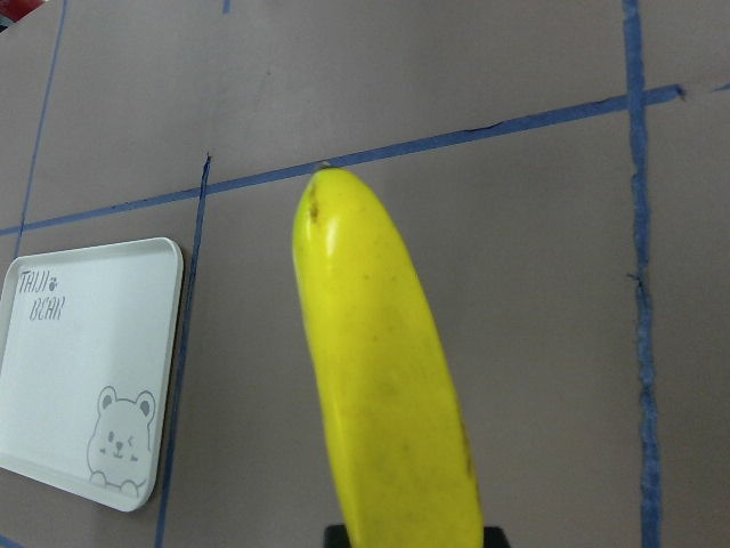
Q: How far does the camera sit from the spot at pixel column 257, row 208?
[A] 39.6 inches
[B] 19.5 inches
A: B
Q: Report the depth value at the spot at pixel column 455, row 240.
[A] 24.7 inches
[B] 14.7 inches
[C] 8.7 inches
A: B
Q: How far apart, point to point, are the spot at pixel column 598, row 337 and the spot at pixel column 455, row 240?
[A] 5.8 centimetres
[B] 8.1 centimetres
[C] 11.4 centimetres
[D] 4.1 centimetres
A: C
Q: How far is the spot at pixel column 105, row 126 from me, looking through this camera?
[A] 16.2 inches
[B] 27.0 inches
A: B
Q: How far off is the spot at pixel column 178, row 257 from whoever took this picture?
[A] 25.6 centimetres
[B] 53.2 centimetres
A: B
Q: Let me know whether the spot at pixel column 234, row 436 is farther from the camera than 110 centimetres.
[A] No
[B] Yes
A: A
